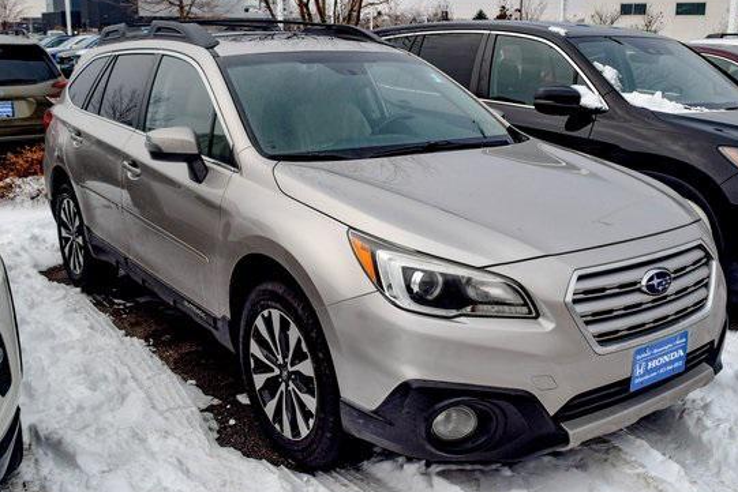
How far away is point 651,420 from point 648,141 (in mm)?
1986

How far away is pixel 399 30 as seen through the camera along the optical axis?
6741 mm

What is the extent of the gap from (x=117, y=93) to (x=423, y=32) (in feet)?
9.12

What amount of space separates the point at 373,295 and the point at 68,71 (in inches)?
475

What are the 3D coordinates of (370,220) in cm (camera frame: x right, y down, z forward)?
(0, -9, 274)

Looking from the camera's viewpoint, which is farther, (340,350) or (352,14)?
(352,14)

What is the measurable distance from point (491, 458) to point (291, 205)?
3.84ft

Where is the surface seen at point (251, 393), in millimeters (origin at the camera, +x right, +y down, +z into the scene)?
(-487, 612, 3289)

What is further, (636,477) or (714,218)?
(714,218)

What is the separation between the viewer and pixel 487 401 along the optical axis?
99.6 inches

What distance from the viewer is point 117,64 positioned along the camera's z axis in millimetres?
4793

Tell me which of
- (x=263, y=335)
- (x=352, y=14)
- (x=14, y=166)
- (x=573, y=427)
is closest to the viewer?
(x=573, y=427)

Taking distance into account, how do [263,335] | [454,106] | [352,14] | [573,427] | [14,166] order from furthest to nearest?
[352,14] > [14,166] > [454,106] > [263,335] > [573,427]

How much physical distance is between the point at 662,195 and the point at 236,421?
2.08 meters

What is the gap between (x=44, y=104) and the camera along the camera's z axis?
8.34m

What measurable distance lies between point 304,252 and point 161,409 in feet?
4.08

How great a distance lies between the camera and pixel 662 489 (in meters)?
2.84

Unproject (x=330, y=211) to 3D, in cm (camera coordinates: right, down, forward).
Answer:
(-14, -12, 284)

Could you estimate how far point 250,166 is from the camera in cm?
326

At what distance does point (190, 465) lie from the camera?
309cm

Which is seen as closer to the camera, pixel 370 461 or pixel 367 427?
pixel 367 427

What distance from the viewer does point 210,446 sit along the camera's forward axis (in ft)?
10.7

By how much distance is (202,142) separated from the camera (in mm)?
3623
